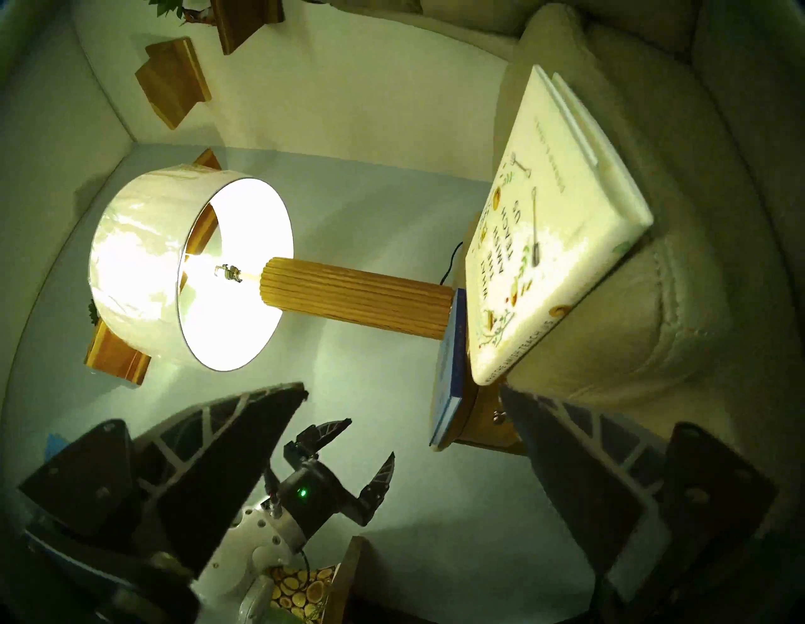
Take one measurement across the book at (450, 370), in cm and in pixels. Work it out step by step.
Actual span ≈ 23.6 cm
Endpoints: (442, 439), (460, 288)
Span in pixels = √((460 − 442)² + (439 − 288)²) = 152 px
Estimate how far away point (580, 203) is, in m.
0.112
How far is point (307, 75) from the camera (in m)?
1.039
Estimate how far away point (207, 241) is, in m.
1.186
